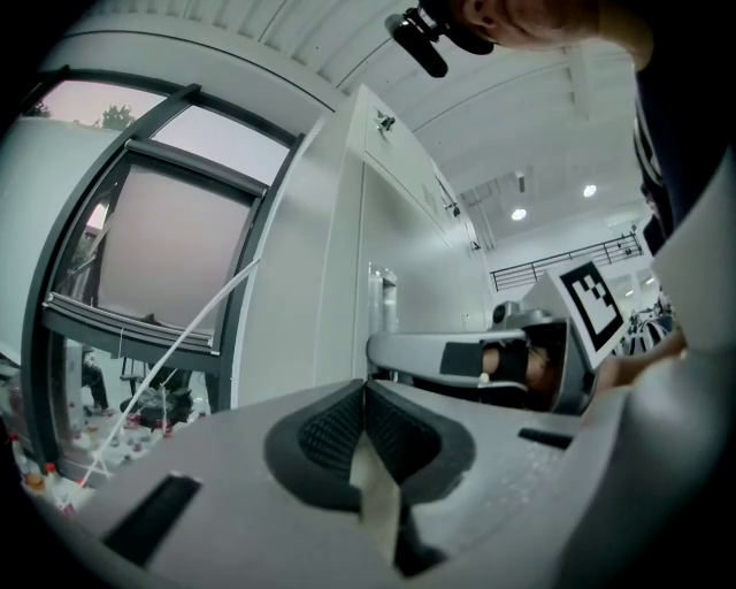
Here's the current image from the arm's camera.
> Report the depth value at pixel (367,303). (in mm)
141 millimeters
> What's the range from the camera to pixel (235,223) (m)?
0.720 meters
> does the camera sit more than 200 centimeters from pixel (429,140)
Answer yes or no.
no
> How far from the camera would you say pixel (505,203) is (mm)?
3860 millimeters
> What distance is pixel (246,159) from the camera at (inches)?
30.2 inches
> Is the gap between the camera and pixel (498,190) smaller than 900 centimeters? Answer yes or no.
yes
